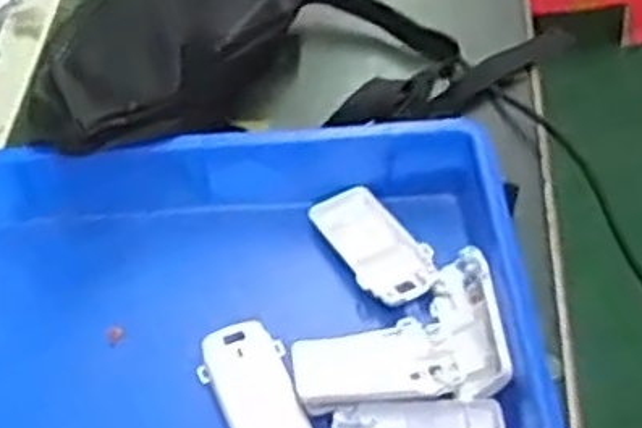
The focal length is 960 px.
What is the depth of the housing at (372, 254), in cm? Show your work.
Edges: (325, 199), (421, 296)
True span: about 8.8 cm
Span in pixels = sqrt((421 - 325)^2 + (296 - 199)^2) = 136 px
Depth = focal length * true span / span in pixels = 960 * 8.8 / 136 = 62.1 cm
